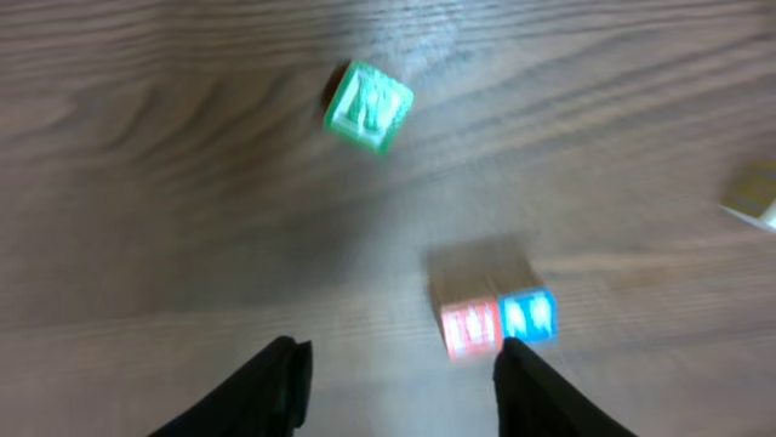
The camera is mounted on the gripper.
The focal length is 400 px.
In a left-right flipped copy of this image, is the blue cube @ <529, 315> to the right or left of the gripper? left
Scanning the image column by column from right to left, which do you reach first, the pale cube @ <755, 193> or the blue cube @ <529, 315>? the pale cube
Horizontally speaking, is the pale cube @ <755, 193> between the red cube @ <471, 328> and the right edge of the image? yes
